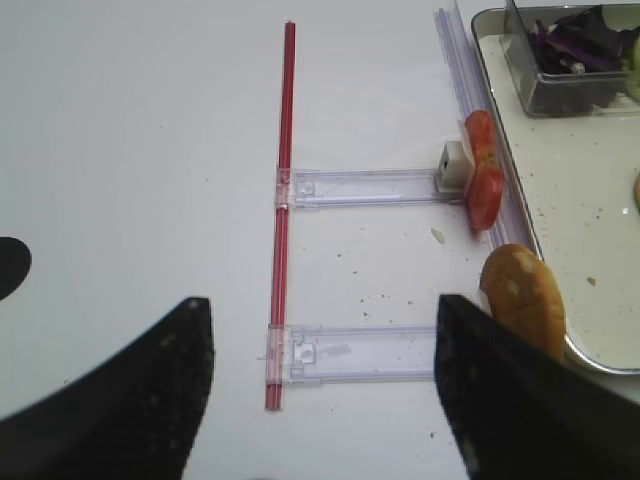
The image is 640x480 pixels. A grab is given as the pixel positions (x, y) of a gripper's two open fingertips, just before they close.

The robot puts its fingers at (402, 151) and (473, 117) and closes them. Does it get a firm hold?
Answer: No

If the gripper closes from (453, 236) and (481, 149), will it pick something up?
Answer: No

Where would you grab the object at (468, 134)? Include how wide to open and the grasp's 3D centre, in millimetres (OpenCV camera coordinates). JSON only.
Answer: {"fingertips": [[426, 176], [506, 169]], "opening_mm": 61, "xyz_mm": [112, -35, 379]}

